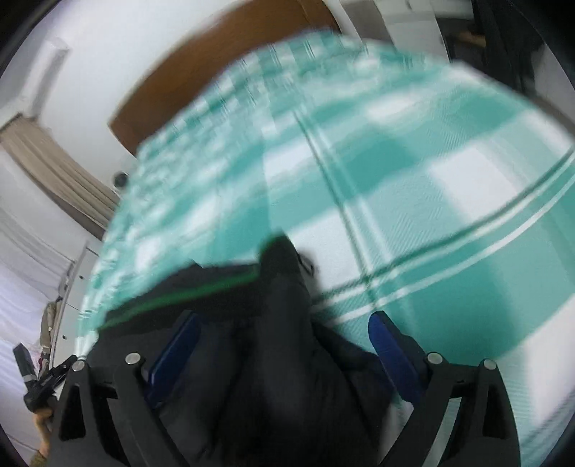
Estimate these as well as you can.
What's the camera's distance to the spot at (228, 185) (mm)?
355 mm
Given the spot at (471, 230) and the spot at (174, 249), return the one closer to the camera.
the spot at (471, 230)
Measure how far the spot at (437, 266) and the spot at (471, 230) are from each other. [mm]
42 mm
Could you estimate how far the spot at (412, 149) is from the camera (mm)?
182 mm
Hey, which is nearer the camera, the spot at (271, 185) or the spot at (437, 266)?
the spot at (437, 266)
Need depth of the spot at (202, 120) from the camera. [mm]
969 mm
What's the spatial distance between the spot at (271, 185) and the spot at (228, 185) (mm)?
107 mm
